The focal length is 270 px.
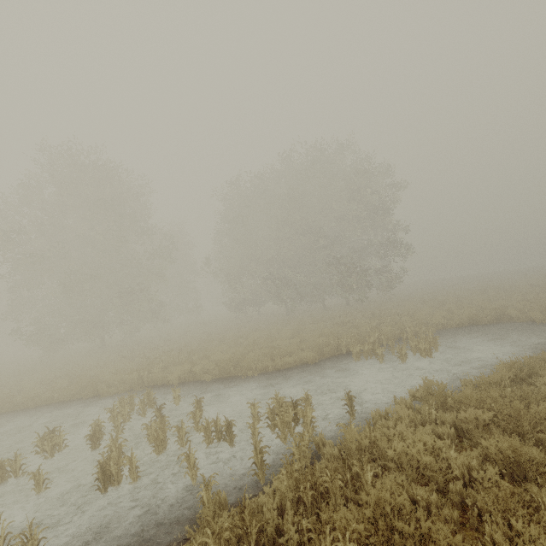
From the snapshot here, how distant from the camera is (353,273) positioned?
23.5m

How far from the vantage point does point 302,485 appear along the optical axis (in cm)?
429

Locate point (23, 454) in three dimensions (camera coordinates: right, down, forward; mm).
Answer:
(-7850, 5694, 8624)

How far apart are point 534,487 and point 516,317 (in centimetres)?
1405

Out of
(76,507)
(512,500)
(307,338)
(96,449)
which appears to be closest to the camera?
(512,500)

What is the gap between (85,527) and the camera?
16.8 ft

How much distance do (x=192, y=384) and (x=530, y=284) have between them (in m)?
28.2

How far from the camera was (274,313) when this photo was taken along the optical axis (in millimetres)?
33229

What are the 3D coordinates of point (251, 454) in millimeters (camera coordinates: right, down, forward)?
(-510, 4316, 6529)

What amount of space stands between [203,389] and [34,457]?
17.9 ft

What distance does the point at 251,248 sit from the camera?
93.4 feet

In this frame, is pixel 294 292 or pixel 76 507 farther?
pixel 294 292

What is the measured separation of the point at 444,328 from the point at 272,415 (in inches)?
488

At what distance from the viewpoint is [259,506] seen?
179 inches

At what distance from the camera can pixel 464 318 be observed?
49.7 ft

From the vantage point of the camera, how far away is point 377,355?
11.9m

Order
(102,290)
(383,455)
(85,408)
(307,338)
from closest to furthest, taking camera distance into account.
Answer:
(383,455) < (85,408) < (307,338) < (102,290)

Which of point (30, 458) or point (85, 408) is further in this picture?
point (85, 408)

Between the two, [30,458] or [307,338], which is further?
[307,338]

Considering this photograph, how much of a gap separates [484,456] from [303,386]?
602 centimetres

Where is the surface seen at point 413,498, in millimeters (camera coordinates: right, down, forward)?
(2113, 3401, 4129)

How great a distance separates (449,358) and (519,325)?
5.86 metres
